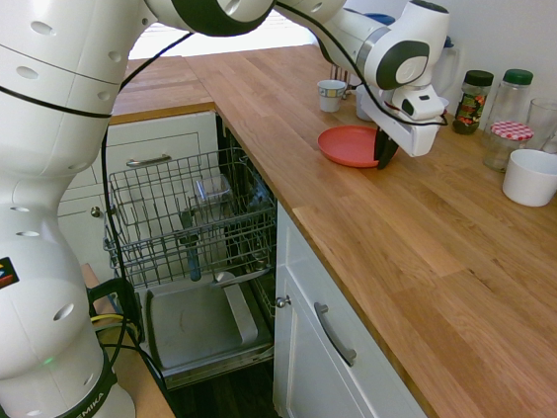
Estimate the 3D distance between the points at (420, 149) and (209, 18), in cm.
53.3
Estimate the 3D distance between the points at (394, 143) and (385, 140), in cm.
3.6
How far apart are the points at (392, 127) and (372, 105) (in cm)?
8.0
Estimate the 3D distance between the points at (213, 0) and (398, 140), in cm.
55.7
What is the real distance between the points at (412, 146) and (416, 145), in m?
0.012
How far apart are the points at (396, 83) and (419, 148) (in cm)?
15.3
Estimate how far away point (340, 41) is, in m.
0.668
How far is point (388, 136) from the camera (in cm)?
80.9
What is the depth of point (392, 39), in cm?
61.0
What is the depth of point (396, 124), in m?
0.765
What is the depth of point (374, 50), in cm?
61.8
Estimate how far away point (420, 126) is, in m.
0.701
